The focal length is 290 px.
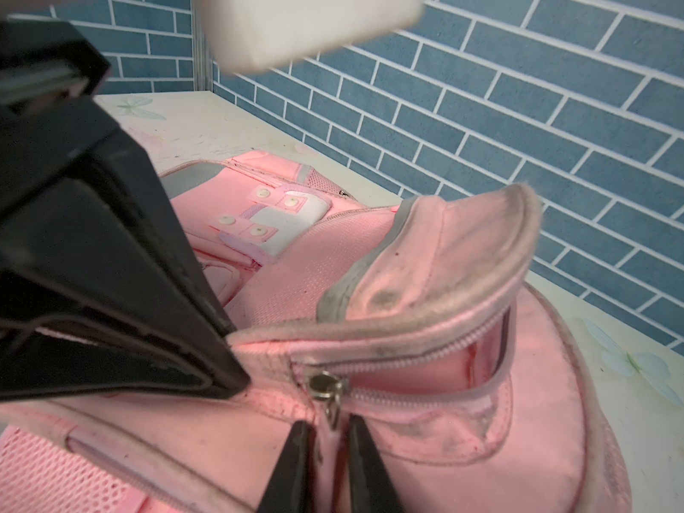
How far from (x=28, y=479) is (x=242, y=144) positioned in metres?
0.509

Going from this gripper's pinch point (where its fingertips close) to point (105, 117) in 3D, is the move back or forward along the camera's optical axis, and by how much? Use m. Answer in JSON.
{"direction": "back", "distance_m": 0.031}

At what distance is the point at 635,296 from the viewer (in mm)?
457

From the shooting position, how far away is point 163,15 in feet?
1.967

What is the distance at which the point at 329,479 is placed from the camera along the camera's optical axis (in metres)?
0.076

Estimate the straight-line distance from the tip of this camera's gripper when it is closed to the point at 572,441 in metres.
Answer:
0.088

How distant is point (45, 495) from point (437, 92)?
0.578 metres

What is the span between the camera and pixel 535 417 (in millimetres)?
109

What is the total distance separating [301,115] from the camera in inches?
24.99

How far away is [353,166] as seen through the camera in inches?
24.24

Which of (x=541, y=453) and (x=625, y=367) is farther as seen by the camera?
(x=625, y=367)

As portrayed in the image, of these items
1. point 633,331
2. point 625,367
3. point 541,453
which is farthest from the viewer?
point 633,331

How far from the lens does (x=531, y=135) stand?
448 mm

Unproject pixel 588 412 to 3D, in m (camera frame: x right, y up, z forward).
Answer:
(0.092, -0.055, 0.112)

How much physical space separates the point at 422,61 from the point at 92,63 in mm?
511

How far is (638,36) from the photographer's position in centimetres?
36.4

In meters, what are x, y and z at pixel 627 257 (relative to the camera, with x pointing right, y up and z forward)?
(0.412, -0.002, 0.445)

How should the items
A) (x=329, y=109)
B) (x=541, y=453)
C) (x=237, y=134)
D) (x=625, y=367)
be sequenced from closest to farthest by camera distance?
(x=541, y=453)
(x=625, y=367)
(x=237, y=134)
(x=329, y=109)

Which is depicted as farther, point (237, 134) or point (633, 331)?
point (237, 134)

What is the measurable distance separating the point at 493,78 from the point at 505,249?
0.465 meters

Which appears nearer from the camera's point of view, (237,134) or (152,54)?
(237,134)

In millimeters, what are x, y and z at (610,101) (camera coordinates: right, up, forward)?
(338, 183, 395)

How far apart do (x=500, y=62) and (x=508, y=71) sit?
0.053ft

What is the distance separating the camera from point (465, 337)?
0.241ft

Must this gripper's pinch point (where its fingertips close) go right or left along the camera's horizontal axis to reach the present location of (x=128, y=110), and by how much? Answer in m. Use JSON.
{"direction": "left", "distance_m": 0.375}

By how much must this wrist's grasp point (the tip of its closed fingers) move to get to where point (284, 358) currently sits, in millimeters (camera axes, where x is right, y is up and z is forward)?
(-9, 27, -12)

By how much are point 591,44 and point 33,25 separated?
20.89 inches
